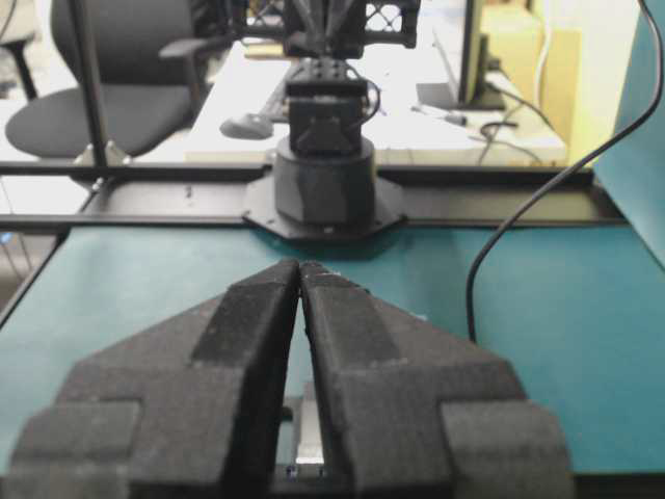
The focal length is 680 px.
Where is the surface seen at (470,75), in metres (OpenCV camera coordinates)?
(0.285, -0.368, 1.359)

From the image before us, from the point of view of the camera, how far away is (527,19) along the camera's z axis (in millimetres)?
1926

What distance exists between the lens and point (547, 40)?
5.873ft

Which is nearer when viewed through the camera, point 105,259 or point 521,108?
point 105,259

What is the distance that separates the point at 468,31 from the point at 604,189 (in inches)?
20.34

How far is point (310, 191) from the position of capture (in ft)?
2.504

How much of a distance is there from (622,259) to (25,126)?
69.93 inches

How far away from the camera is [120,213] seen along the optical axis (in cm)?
83.9

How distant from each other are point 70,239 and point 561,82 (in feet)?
4.846

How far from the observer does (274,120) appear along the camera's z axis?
129.7 cm

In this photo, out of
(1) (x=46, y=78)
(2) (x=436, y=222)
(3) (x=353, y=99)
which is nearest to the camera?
(3) (x=353, y=99)

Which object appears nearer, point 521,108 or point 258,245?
point 258,245

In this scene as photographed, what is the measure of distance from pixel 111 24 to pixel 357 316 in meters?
2.226

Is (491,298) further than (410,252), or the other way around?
(410,252)

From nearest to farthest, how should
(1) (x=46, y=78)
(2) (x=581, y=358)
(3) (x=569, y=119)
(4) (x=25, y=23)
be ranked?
(2) (x=581, y=358)
(3) (x=569, y=119)
(4) (x=25, y=23)
(1) (x=46, y=78)

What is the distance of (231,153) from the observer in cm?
118.0

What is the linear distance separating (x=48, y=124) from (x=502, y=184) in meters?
1.543

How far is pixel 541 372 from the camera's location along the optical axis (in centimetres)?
60.0

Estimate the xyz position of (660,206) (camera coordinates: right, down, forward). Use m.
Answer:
(0.391, -0.061, 0.795)

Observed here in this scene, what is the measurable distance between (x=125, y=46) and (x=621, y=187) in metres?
1.710

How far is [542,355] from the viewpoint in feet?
2.044

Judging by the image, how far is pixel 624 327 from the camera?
0.664 meters

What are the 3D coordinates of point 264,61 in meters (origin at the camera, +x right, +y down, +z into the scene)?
(-0.163, -0.495, 1.701)
